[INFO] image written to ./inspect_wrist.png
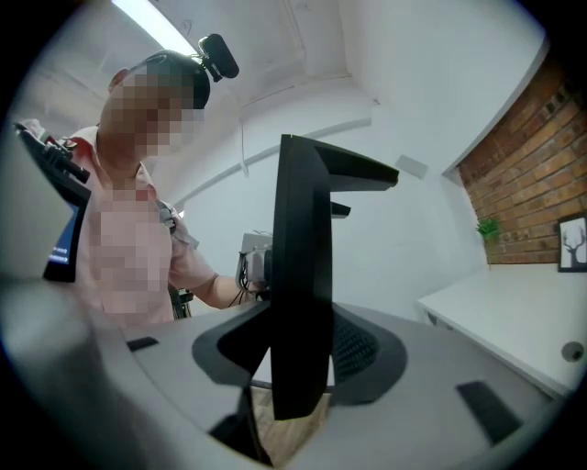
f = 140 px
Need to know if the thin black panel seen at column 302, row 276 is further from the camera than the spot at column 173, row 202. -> No.
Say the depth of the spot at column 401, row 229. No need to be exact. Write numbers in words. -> Seventy-nine centimetres.
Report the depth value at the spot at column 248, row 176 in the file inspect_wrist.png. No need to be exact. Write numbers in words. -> One hundred twenty-three centimetres.
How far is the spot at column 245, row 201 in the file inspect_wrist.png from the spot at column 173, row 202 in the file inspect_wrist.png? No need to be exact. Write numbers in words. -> One hundred thirty-six centimetres.
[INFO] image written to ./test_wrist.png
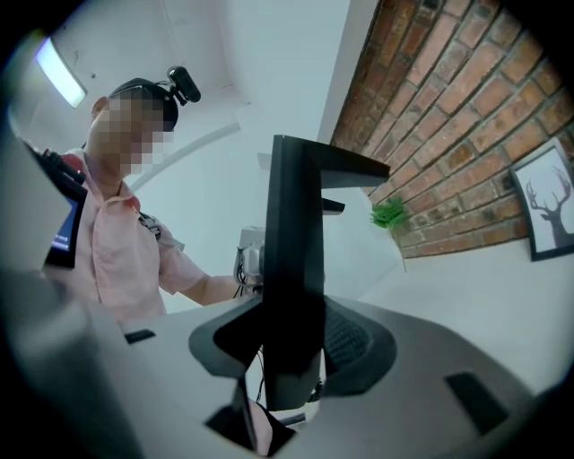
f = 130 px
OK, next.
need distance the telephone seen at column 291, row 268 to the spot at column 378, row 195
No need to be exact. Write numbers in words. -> Sixty-two centimetres.
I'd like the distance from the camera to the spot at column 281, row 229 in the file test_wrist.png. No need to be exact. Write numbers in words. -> Nine centimetres.
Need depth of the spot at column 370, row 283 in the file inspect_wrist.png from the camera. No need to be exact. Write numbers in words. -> Seventy-nine centimetres.
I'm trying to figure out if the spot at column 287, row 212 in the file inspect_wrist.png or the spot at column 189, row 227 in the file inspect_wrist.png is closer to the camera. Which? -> The spot at column 287, row 212 in the file inspect_wrist.png.
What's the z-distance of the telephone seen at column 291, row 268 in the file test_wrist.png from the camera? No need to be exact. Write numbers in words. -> Nine centimetres.
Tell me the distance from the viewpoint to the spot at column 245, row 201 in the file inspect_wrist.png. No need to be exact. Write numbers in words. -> One hundred nineteen centimetres.
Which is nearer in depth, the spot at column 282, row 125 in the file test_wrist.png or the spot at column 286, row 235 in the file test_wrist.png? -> The spot at column 286, row 235 in the file test_wrist.png.
